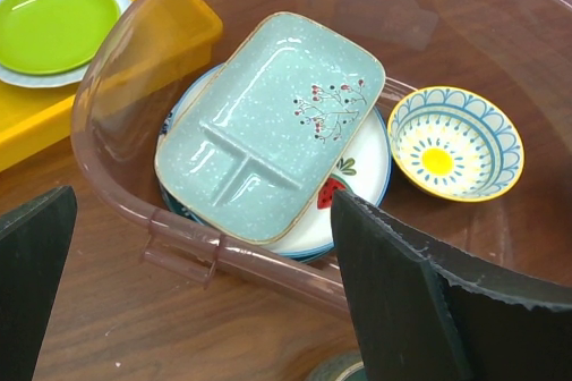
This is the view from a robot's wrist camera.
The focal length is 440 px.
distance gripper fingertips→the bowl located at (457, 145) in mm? 392
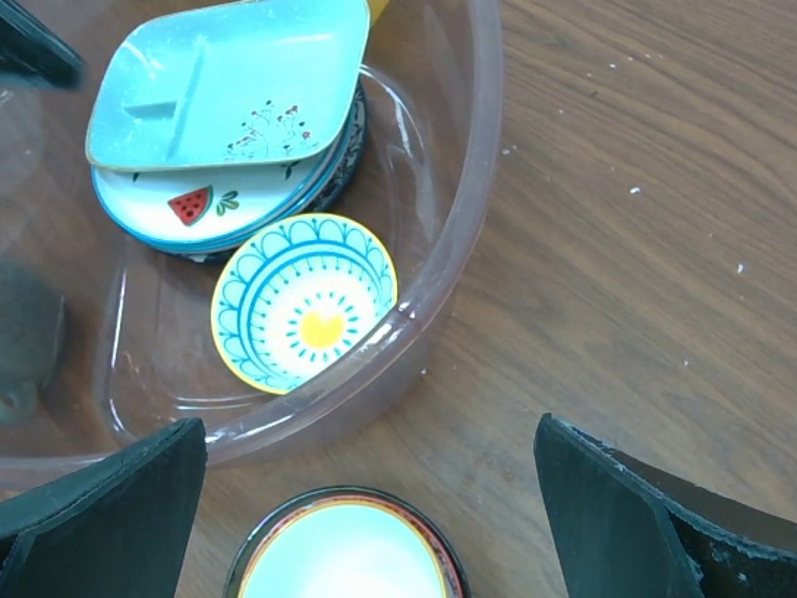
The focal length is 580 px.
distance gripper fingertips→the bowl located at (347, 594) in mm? 186
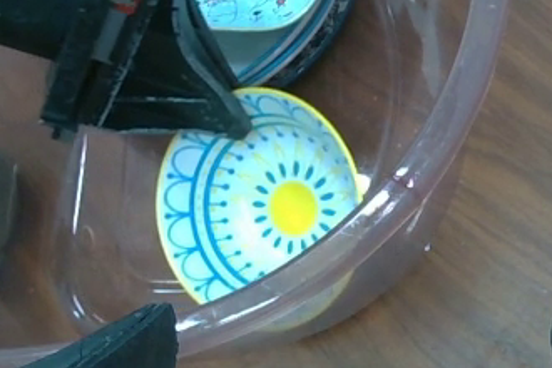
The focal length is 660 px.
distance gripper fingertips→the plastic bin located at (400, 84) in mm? 295
